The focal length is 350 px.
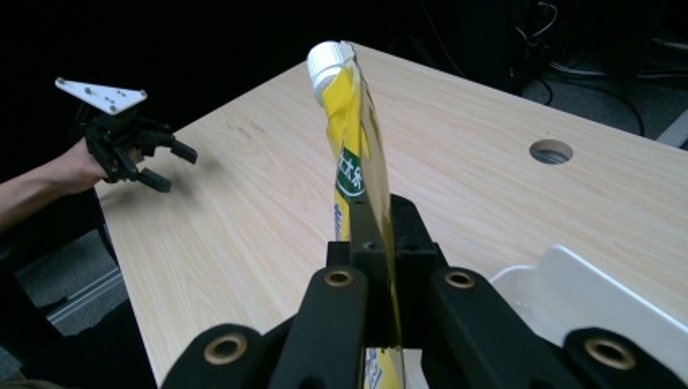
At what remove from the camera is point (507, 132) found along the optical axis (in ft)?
1.61

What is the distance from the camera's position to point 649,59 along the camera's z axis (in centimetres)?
153.2

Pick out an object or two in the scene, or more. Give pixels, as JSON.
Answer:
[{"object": "pouch", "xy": [354, 153]}]

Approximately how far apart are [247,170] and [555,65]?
1.65m

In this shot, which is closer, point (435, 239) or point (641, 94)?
point (435, 239)

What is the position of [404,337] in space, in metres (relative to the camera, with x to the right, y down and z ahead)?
(0.014, 0.033, 0.080)

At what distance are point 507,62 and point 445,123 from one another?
1144mm

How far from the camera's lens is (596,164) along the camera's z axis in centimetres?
41.8

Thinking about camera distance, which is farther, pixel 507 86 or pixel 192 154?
pixel 507 86

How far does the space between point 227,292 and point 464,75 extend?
149.3cm

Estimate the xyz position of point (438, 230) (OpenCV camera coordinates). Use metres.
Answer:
(0.109, 0.042, 0.402)

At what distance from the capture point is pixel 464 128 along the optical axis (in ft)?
1.69

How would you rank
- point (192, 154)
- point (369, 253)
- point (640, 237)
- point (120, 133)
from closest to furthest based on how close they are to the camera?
point (369, 253) < point (640, 237) < point (120, 133) < point (192, 154)

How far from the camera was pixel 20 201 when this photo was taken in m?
0.49

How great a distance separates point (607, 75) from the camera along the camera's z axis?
153.7 centimetres

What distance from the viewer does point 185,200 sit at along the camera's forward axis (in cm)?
54.5

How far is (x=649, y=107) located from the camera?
140.2 cm

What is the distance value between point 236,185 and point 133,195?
0.19 m
